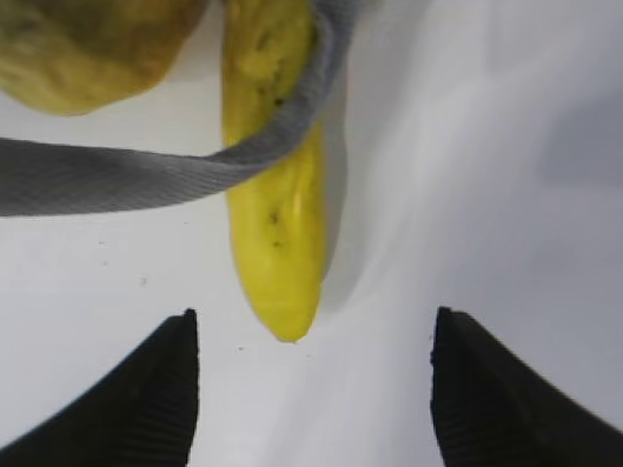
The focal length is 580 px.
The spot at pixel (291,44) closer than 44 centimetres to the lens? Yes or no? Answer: Yes
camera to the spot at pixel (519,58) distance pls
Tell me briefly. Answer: Looks like 22.1 centimetres.
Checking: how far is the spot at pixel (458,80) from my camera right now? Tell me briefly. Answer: 22.5 centimetres, roughly.
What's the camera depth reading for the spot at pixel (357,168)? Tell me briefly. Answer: Looks like 23.8 centimetres.
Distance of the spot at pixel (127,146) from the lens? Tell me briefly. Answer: Its depth is about 25.0 centimetres.
